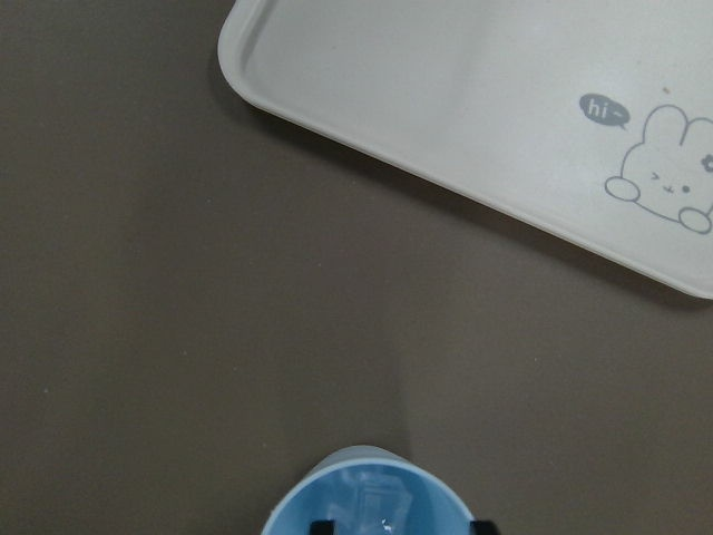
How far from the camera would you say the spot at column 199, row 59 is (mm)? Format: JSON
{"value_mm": 279}
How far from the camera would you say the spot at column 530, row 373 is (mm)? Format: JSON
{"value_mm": 258}
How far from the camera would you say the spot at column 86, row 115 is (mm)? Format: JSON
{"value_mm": 273}
